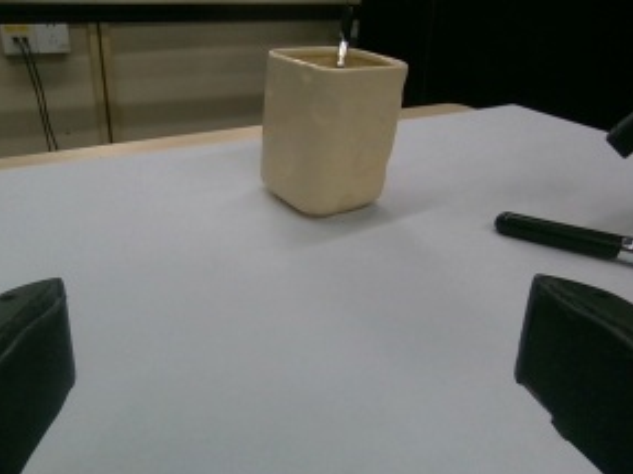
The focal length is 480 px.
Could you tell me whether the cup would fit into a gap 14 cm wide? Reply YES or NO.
YES
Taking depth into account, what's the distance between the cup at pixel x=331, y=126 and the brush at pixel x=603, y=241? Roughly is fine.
20 cm
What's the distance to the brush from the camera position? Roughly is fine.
33 cm
